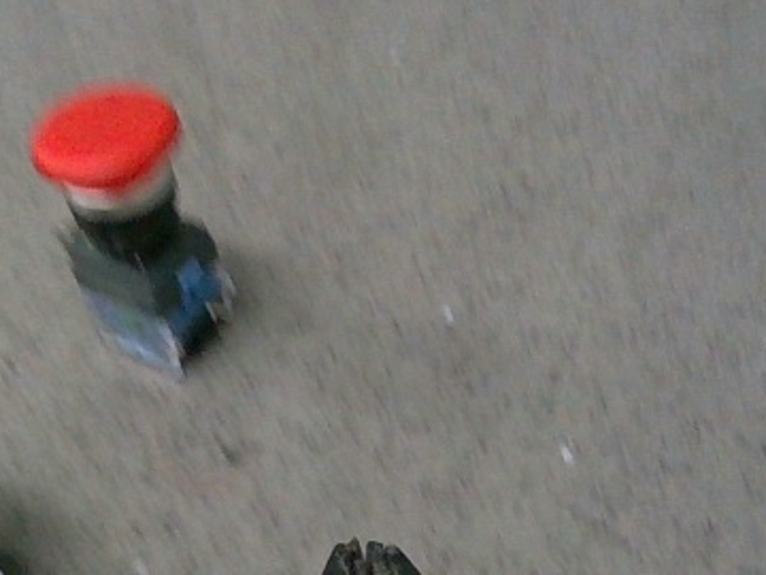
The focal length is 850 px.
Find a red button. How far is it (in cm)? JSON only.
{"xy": [107, 135], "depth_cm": 20.7}
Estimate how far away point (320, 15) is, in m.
0.382
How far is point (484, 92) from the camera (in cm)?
33.2
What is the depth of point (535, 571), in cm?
20.9
